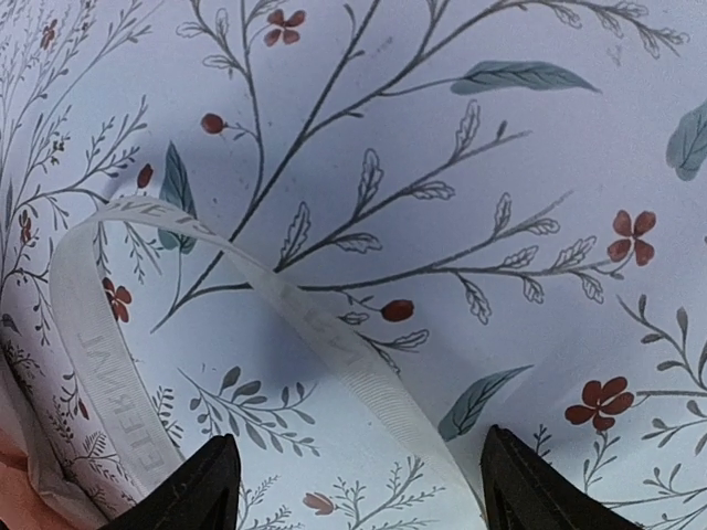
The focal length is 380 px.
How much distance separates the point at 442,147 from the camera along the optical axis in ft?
0.269

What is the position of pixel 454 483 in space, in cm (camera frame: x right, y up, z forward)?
(3.0, -6.7, 9.9)

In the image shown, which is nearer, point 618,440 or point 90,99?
point 618,440

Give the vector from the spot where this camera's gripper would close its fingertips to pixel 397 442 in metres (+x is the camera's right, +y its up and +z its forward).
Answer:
(0.011, 0.000, 0.007)

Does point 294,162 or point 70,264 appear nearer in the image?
point 294,162

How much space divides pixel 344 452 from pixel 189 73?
4.85 inches

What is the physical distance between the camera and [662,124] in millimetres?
66

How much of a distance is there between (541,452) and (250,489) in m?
0.104

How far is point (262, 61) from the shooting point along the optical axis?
8.8cm

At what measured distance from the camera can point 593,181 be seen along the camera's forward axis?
74 mm

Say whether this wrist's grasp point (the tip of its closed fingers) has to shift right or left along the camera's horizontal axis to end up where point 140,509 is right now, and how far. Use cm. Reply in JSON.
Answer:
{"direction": "left", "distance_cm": 4.4}

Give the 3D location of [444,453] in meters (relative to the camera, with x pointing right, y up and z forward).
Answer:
(0.026, -0.055, 0.098)

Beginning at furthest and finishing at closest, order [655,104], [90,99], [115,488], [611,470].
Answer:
[115,488] → [90,99] → [611,470] → [655,104]

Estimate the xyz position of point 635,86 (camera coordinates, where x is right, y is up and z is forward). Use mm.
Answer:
(67, 42, 66)

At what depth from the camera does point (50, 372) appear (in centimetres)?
14.7

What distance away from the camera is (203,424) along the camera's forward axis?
0.120 meters

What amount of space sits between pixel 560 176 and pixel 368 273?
0.170ft

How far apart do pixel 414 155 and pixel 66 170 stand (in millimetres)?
131

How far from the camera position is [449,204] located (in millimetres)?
84

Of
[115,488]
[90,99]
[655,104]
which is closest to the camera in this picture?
[655,104]

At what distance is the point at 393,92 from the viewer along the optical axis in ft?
0.269

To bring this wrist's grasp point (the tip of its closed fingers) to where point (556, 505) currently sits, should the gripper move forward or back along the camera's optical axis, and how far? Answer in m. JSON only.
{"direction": "back", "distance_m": 0.038}

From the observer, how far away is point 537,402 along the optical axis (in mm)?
88

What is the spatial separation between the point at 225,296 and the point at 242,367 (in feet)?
0.074

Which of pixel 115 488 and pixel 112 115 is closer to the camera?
pixel 112 115

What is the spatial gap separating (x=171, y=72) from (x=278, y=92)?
1.55 inches

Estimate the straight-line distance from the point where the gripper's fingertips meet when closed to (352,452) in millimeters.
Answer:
13
